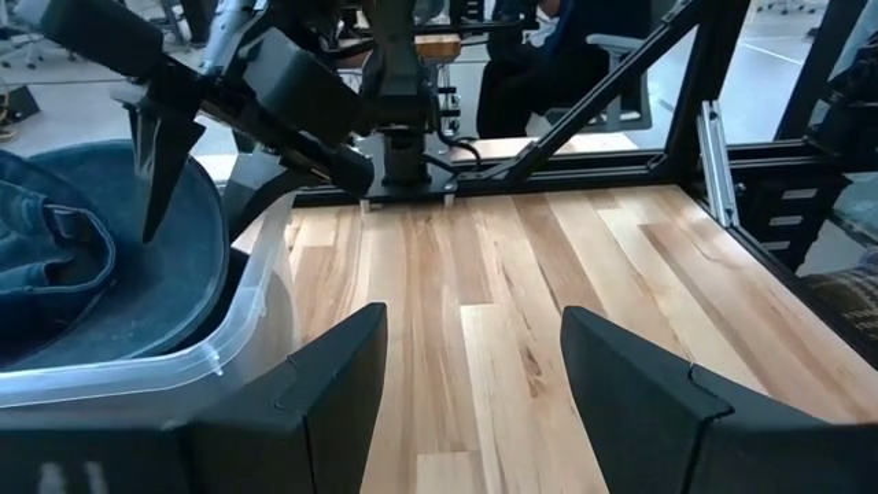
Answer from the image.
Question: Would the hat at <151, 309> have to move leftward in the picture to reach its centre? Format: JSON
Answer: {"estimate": "no"}

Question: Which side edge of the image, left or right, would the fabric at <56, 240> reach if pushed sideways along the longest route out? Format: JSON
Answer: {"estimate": "right"}

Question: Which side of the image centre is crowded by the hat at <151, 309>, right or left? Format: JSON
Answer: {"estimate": "left"}

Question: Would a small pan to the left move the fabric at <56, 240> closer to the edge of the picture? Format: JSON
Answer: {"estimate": "no"}

